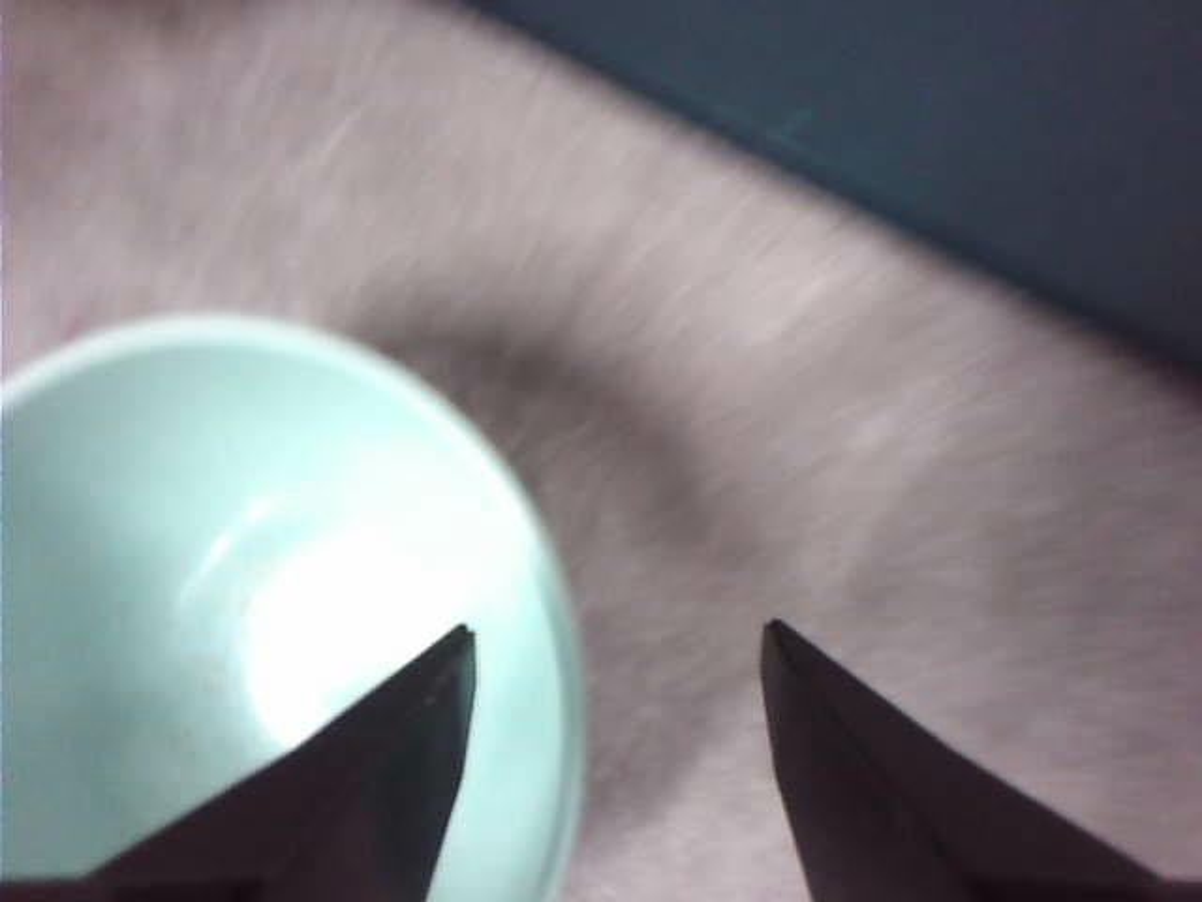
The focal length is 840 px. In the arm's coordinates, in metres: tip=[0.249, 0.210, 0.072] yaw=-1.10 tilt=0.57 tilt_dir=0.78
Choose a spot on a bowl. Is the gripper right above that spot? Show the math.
Bowl: pixel (252, 515)
Going straight down, the gripper lands at: (666, 634)
Error right in the image: about -0.086 m
Error up in the image: about 0.023 m
Image right, in the arm's axes = (cos(yaw), sin(yaw)) = (cos(-1.10), sin(-1.10)) = (0.454, -0.891)
Image up, in the arm's axes = (-sin(yaw), cos(yaw)) = (0.891, 0.454)
Move = error right * image right + error up * image up = -0.086 * (0.454, -0.891) + 0.023 * (0.891, 0.454) = (-0.019, 0.087) m
Target = tip + move = (0.249, 0.210) + (-0.019, 0.087) = (0.230, 0.297) m
Distance to move = sqrt((-0.019)^2 + 0.087^2) = 0.089 m
Lined up (within 0.02 m)? 0.089 >= 0.02, so no
